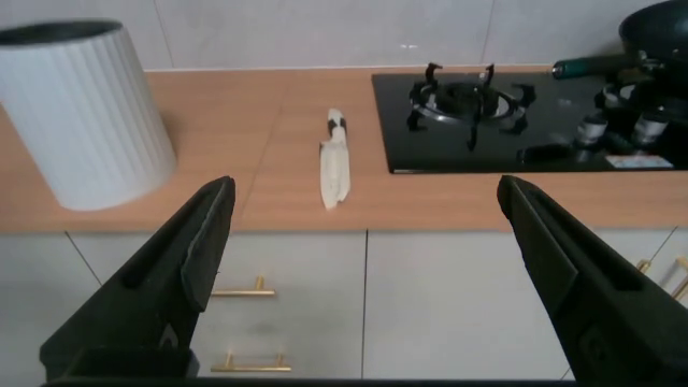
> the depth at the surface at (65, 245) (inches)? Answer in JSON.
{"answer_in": 17.9}
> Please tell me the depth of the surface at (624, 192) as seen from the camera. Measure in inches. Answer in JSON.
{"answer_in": 18.6}
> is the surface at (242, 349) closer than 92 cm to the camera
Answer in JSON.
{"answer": true}
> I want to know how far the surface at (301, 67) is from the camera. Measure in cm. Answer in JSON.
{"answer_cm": 90.3}
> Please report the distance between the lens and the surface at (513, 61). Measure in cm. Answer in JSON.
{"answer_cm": 89.4}
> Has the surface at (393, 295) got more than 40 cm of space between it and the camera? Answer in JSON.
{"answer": true}
